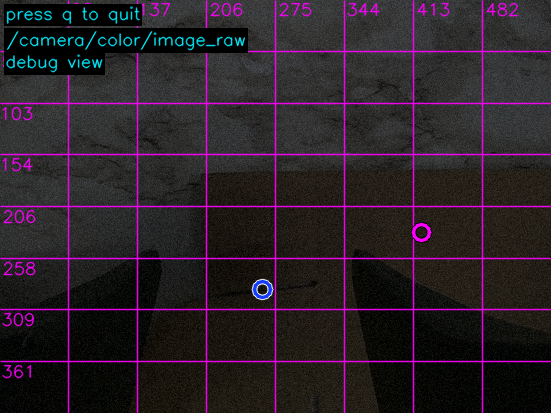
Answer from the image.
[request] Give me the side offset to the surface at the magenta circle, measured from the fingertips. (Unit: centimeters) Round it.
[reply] 9 cm to the right
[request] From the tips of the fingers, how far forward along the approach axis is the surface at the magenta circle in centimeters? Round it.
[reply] 5 cm
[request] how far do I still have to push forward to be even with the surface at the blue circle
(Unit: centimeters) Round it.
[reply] 1 cm
